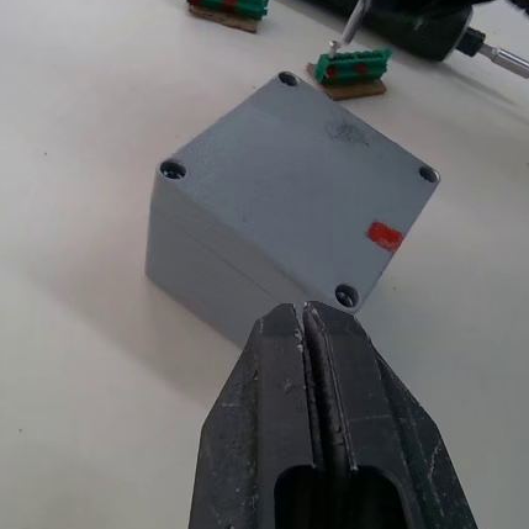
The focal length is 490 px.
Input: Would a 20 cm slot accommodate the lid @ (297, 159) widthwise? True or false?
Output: True.
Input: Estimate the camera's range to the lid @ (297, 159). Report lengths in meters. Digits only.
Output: 0.157
